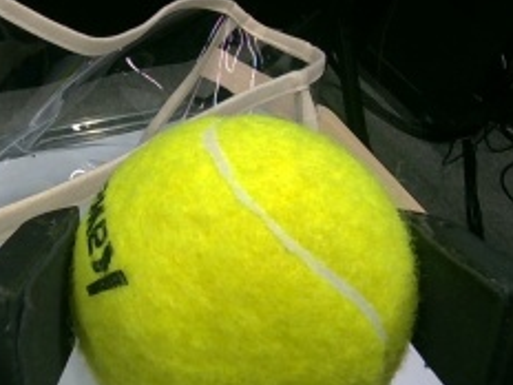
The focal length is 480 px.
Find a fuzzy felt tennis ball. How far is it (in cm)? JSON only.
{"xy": [248, 288], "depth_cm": 7.0}
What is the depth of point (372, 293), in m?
0.074
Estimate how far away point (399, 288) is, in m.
0.078
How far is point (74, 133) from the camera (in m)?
0.436
